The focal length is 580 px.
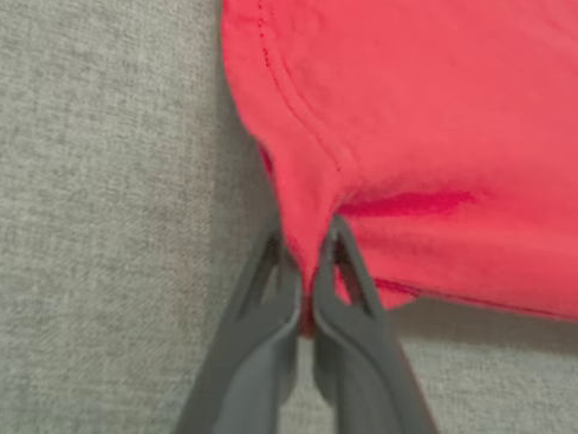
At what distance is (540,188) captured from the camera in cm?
18.8

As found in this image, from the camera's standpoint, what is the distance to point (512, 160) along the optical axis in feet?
0.605

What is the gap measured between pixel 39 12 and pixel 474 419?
0.475 ft

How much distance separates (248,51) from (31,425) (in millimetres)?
103

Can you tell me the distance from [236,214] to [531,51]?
17.6 centimetres

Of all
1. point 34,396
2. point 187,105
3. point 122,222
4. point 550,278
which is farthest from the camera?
point 550,278

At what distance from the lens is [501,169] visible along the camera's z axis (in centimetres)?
18.0

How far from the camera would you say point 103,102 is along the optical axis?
0.132 m

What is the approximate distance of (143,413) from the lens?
10.9 centimetres

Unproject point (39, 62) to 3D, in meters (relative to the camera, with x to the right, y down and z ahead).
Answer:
(-0.056, -0.035, 0.128)

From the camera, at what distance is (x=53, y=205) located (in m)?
0.116

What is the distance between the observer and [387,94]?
0.579 ft

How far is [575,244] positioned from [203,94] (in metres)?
0.124

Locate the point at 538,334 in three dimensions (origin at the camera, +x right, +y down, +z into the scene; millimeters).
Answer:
(72, 34, 168)

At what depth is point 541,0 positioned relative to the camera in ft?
0.953

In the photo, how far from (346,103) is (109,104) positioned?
67mm

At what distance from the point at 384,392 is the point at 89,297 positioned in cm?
6.5

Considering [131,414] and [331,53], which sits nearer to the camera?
[131,414]

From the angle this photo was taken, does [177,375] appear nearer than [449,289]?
Yes

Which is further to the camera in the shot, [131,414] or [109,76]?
[109,76]

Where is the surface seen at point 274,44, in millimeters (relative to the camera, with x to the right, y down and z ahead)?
(-4, -50, 167)

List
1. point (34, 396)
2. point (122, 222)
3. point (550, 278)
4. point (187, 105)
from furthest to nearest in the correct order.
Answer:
point (550, 278)
point (187, 105)
point (122, 222)
point (34, 396)

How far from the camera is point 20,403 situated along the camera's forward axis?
9.9 cm
